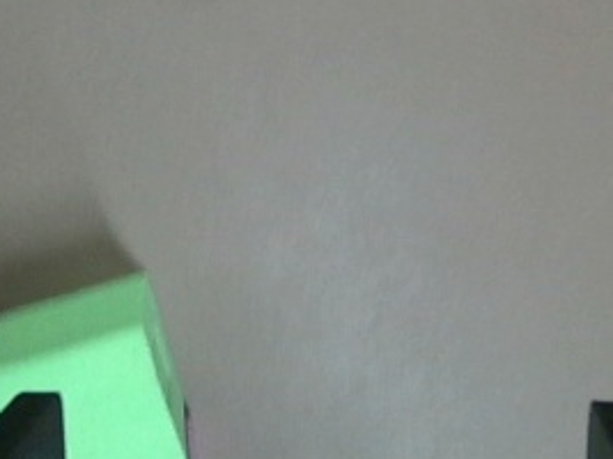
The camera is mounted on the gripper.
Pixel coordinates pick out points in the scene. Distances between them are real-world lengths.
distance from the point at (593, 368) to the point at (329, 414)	129 mm
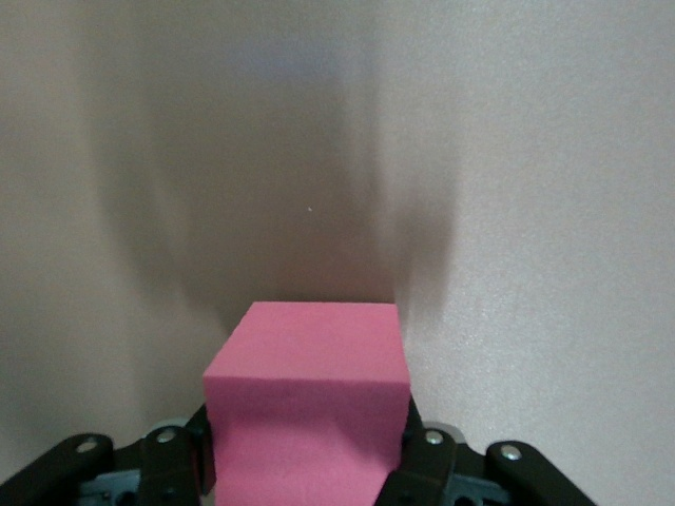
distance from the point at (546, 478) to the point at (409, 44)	138 mm
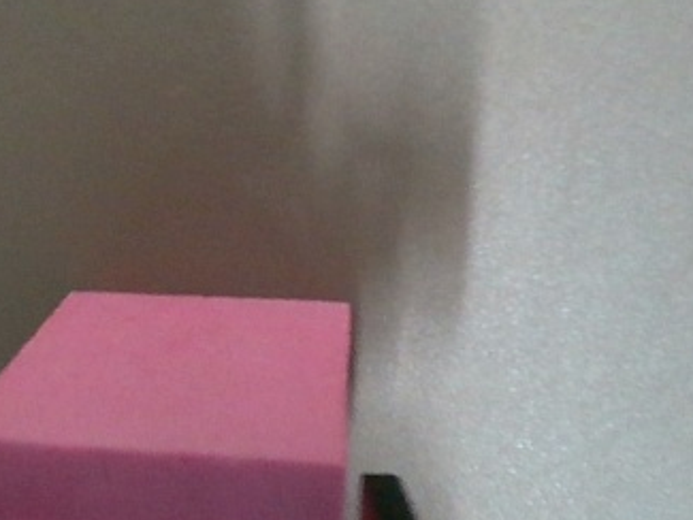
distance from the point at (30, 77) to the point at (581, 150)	106 mm
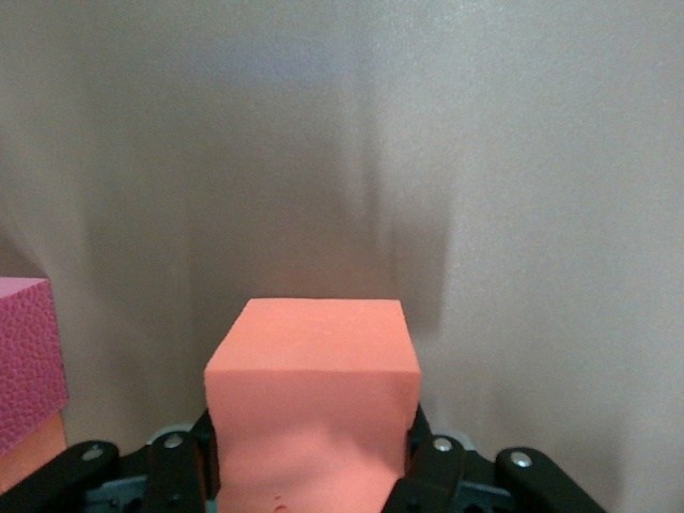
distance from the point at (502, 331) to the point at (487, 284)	22 mm
